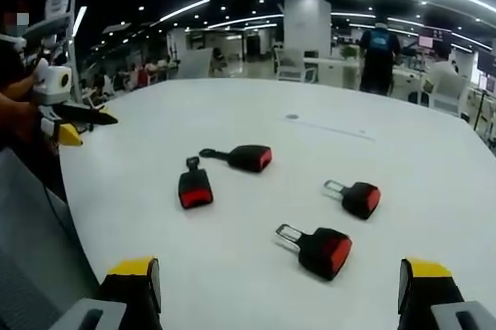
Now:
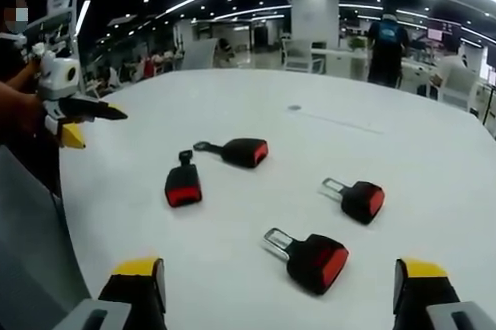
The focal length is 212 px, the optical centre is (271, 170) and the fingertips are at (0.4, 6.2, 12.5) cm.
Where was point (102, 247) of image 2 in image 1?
[115, 248]
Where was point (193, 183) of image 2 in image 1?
[204, 186]
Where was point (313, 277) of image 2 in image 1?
[323, 264]
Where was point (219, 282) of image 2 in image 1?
[236, 274]
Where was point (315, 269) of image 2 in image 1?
[324, 257]
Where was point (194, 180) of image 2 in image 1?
[205, 184]
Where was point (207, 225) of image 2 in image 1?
[219, 224]
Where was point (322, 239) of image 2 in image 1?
[328, 231]
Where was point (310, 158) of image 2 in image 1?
[311, 163]
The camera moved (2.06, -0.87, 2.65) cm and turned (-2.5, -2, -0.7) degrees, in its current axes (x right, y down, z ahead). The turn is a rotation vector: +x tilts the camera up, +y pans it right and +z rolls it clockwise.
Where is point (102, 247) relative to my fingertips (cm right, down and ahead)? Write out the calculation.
In image 1: (115, 248)
Lens distortion: too large to triangulate
Depth ≈ 20.9 cm
Right of the camera ≈ -23.5 cm
Down from the camera ≈ 10.7 cm
From the fingertips = (right, down, depth) - fingertips = (-23.5, 10.7, 20.9) - (0.4, 6.2, 12.5) = (-23.9, 4.5, 8.4) cm
Is that point where the fingertips would close? no
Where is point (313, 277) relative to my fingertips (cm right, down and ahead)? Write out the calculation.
In image 1: (323, 264)
Lens distortion: too large to triangulate
Depth ≈ 16.8 cm
Right of the camera ≈ 3.7 cm
Down from the camera ≈ 9.5 cm
From the fingertips = (right, down, depth) - fingertips = (3.7, 9.5, 16.8) - (0.4, 6.2, 12.5) = (3.3, 3.3, 4.3) cm
Is that point where the fingertips would close? no
